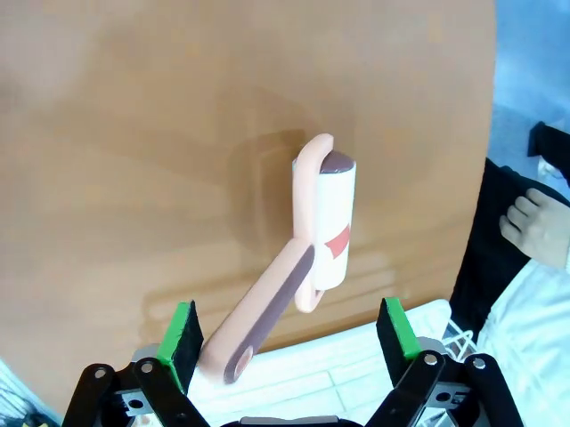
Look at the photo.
Tell me the distance between the camera and pixel <282, 105>. (Unit: mm) Roughly is fine. Answer in a sentence.
Relative to the camera, pixel <282, 105> sits at a depth of 210 mm.
How far does pixel <507, 66> sit from pixel <253, 137> (mm)? Roughly is fine. Tell me briefly.
The Euclidean distance from pixel <253, 137> to pixel <507, 66> measures 1557 mm.
Which is at a greater distance from the camera, pixel <319, 161> or pixel <507, 66>? Answer in a sentence.
When pixel <319, 161> and pixel <507, 66> are compared by camera distance, the farther is pixel <507, 66>.
distance camera pixel <46, 341>
(Unit: mm) Roughly is fine. Tell me briefly.
The distance between the lens and pixel <46, 341> is 258 mm.
